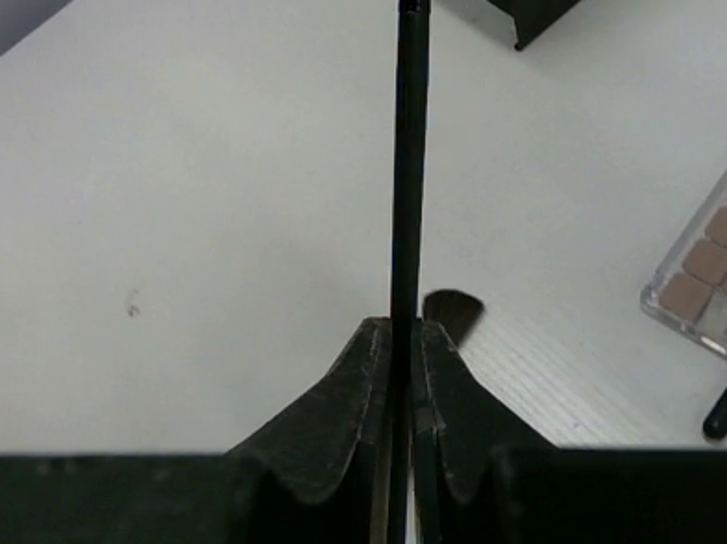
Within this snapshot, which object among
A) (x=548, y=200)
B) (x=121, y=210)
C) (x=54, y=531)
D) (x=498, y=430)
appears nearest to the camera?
(x=54, y=531)

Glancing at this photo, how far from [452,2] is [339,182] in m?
0.146

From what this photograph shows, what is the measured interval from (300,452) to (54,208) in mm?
452

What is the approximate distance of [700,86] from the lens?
384 mm

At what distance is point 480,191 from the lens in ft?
1.299

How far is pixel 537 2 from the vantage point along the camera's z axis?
408 millimetres

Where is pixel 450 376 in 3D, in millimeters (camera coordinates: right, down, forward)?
(13, 15, 108)

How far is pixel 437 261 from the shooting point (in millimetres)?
385

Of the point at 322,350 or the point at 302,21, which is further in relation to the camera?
the point at 302,21

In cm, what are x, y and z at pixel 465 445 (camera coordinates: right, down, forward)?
(1.2, 1.9, 8.3)

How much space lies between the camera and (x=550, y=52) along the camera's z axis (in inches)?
16.63

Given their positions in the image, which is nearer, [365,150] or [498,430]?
[498,430]

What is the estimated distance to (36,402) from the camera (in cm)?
42.2

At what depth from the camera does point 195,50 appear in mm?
514

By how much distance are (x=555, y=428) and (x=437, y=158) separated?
165 mm

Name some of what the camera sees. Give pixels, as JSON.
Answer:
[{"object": "thin black brush", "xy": [407, 126]}]

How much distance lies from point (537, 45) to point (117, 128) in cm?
28.5

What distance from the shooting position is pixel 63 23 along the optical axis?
57.5cm
